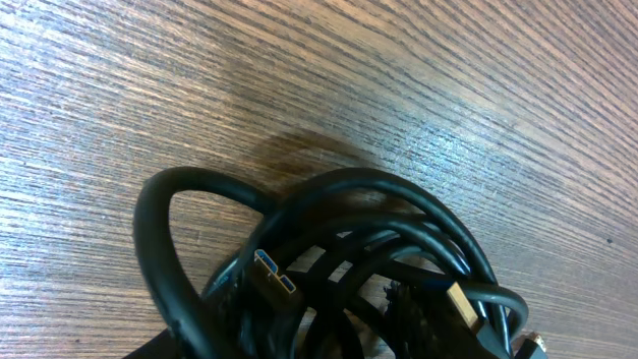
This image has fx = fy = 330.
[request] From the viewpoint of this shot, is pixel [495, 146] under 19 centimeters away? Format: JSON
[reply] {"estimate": true}
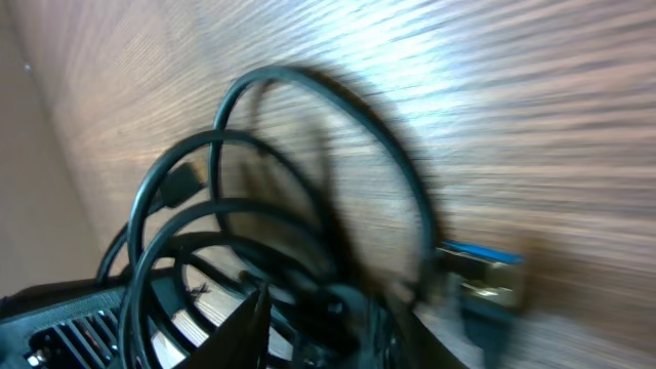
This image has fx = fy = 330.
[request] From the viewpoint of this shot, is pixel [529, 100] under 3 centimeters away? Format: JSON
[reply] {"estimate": false}
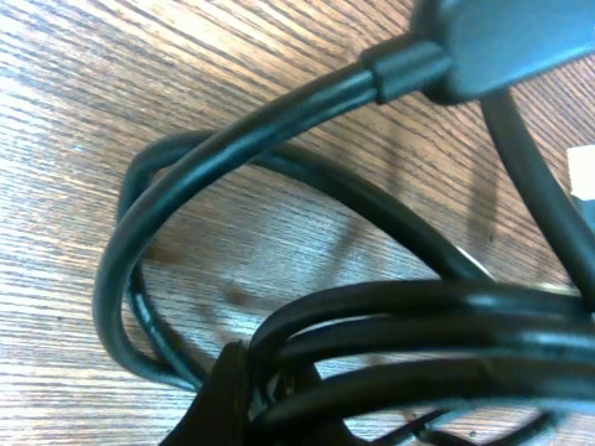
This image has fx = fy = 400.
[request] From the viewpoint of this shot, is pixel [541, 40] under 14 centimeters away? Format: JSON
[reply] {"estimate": true}
